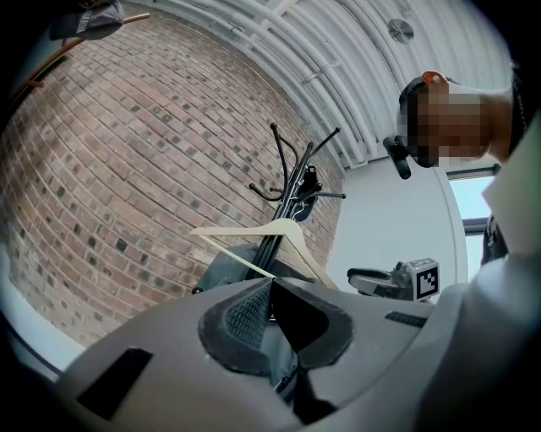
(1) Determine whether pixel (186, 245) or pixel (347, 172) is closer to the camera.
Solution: Pixel (186, 245).
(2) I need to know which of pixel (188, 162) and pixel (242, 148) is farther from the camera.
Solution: Pixel (242, 148).
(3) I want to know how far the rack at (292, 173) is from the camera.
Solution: 0.468 m.
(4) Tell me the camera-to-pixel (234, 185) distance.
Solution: 0.599 m.
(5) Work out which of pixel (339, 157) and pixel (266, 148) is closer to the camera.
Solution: Pixel (266, 148).
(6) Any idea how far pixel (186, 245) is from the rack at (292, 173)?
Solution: 0.512 m.
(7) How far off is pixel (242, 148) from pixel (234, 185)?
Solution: 0.214 m.
